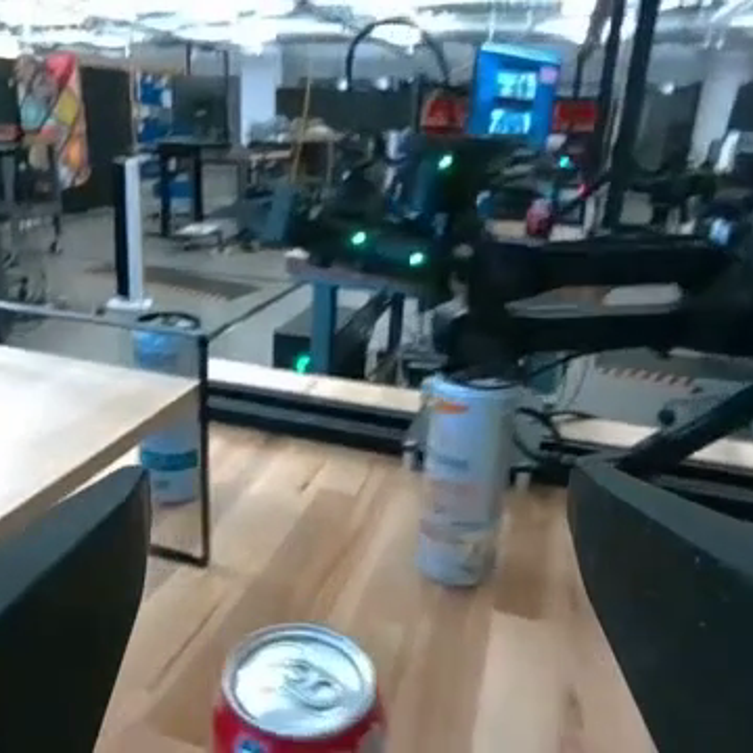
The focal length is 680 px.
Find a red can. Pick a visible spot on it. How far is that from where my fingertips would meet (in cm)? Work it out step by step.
Where the fingertips would meet: at (360, 500), depth ≈ 11.0 cm
Red can: at (300, 701), depth ≈ 23.5 cm
Forward = object depth - fingertip depth = 23.5 - 11.0 = 12.5 cm
Right of the fingertips ≈ -0.9 cm
Down from the fingertips ≈ 9.2 cm
Distance = √(forward² + right² + down²) = √(12.5² + (-0.9)² + 9.2²) = 15.5 cm
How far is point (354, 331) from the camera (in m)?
2.260
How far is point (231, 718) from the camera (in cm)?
23.3
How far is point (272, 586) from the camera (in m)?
0.487
